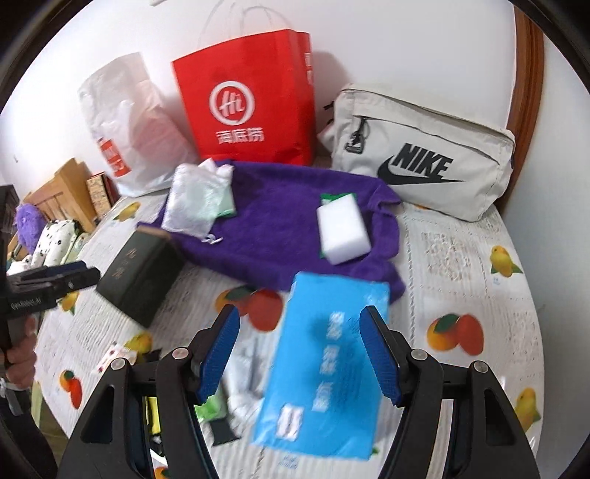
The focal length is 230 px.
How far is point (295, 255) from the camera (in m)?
0.290
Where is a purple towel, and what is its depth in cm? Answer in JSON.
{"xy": [280, 224], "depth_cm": 32.8}
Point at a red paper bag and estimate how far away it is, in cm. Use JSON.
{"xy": [250, 99], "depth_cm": 30.3}
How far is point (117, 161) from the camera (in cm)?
33.1
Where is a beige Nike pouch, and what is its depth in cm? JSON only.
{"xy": [423, 155], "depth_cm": 28.4}
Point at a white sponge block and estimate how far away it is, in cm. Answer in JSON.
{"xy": [344, 234], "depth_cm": 24.9}
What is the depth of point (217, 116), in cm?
33.8
